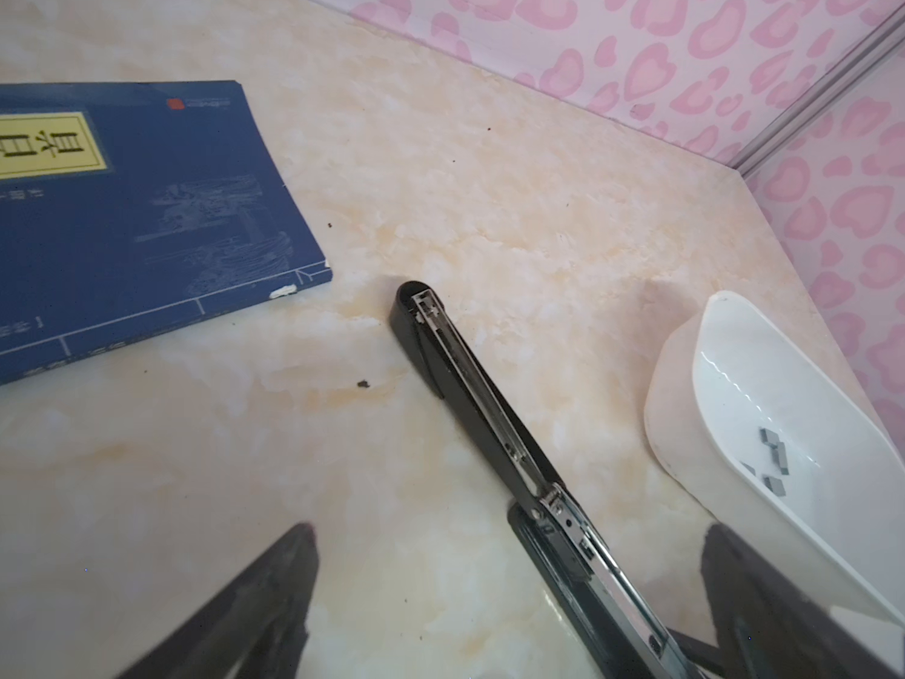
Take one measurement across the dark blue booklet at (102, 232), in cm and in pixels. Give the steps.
Real span ≈ 13.3 cm
Opposite edges: (56, 84), (136, 340)
Apparent span = √((136 − 56)² + (340 − 84)²) = 268 px
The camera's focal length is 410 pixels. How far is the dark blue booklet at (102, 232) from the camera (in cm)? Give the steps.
Depth = focal length × real span ÷ apparent span = 410 × 13.3 ÷ 268 = 20.3 cm
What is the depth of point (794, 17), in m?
0.53
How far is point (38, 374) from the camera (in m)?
0.17
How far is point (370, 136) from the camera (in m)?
0.33
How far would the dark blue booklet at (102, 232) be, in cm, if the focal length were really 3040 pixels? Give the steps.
Depth = focal length × real span ÷ apparent span = 3040 × 13.3 ÷ 268 = 150.9 cm
